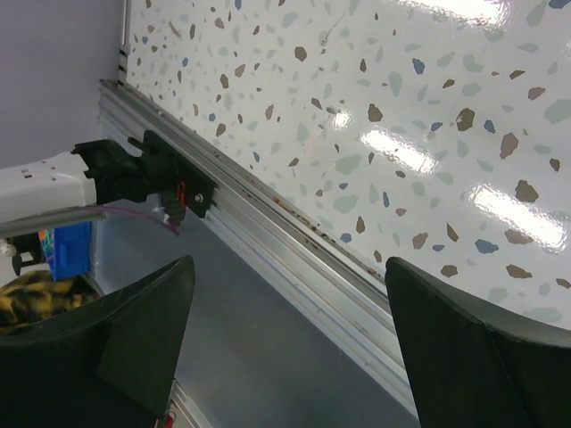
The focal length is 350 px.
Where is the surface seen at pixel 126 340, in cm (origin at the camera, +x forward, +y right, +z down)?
(8.6, -4.1, 3.0)

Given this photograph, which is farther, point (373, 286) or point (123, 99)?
point (123, 99)

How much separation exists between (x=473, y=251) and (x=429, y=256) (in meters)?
0.042

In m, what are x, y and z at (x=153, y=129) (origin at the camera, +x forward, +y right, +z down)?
(0.616, -0.246, -0.158)

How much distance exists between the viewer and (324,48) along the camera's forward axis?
0.373 meters

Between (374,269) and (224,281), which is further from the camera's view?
(224,281)

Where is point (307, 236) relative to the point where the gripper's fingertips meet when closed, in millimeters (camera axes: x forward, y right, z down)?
(301, 20, 4)

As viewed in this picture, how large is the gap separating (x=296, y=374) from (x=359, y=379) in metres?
0.112

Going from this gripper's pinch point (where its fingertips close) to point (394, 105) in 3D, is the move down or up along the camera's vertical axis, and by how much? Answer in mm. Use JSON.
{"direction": "up", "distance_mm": 128}

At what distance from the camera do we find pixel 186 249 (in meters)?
0.635

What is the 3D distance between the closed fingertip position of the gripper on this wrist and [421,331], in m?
0.062

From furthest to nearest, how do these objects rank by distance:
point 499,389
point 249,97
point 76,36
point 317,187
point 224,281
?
1. point 76,36
2. point 224,281
3. point 249,97
4. point 317,187
5. point 499,389

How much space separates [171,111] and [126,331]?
0.559 meters

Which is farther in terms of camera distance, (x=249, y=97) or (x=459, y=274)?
(x=249, y=97)

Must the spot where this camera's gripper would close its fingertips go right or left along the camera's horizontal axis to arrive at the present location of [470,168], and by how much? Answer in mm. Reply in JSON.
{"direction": "right", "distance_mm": 158}

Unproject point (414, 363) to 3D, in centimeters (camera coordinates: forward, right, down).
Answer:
(11.1, 3.9, 4.6)

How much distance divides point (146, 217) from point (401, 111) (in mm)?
558

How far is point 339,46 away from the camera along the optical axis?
0.362m

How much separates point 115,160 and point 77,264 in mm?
619

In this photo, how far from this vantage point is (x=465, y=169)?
0.309m

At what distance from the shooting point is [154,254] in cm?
72.3

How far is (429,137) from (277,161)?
195mm

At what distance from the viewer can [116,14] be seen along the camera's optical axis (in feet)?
2.157

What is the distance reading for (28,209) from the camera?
0.421 meters

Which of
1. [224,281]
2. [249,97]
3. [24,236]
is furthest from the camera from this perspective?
[24,236]

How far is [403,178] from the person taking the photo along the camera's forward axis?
348 mm

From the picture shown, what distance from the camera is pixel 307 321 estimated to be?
473mm
